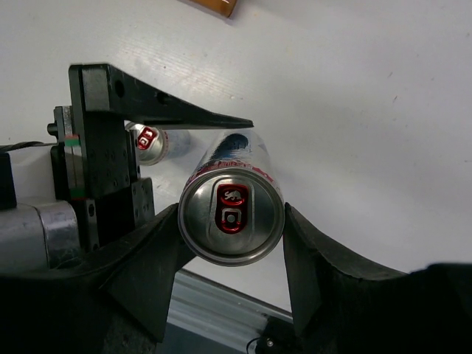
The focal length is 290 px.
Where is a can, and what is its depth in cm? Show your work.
Location: (231, 210)
Endpoints: (178, 216), (277, 184)
Apparent size = √((277 − 178)² + (216 − 184)²) = 104 px
Actual size ≈ 4.7 cm
Depth = focal length × actual size / apparent size = 290 × 4.7 / 104 = 13.1 cm
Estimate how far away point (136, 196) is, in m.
0.187
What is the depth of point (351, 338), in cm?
6.0
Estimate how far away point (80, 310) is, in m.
0.059
